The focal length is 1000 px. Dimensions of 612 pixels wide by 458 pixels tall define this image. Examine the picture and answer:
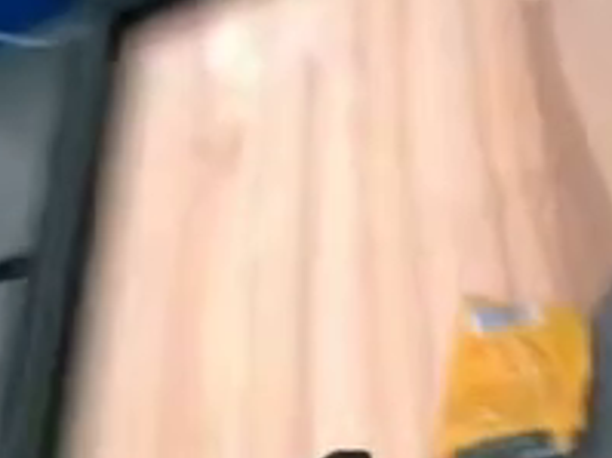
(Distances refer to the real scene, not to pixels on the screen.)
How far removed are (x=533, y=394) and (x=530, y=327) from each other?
2.8cm

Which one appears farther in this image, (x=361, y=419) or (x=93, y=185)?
(x=93, y=185)

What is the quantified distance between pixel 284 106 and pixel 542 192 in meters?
0.173

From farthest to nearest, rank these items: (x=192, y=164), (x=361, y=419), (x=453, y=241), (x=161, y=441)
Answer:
(x=192, y=164) → (x=161, y=441) → (x=453, y=241) → (x=361, y=419)

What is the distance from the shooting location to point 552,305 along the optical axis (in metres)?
0.361

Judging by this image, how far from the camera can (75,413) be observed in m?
0.493

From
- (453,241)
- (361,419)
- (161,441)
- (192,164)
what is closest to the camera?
(361,419)

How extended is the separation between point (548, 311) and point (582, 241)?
4.1 centimetres

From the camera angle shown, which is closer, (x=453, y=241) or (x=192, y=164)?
(x=453, y=241)

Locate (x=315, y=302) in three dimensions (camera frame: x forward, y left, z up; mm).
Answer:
(447, -5, -33)

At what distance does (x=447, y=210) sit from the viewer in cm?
43.4

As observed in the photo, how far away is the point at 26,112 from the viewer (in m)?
2.537

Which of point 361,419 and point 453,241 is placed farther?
point 453,241

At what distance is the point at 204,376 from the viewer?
45.9 cm

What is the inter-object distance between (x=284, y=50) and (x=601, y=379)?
291mm

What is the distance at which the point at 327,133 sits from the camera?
1.660ft

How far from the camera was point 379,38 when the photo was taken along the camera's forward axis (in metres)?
0.525

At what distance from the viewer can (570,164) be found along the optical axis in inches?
16.10

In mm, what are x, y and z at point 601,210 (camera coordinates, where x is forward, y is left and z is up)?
(387, -118, 8)

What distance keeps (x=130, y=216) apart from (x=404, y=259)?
0.599ft

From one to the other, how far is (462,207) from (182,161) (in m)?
0.185

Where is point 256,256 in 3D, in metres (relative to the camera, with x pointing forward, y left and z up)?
(0.485, 0.021, -0.014)

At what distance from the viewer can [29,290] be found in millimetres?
542
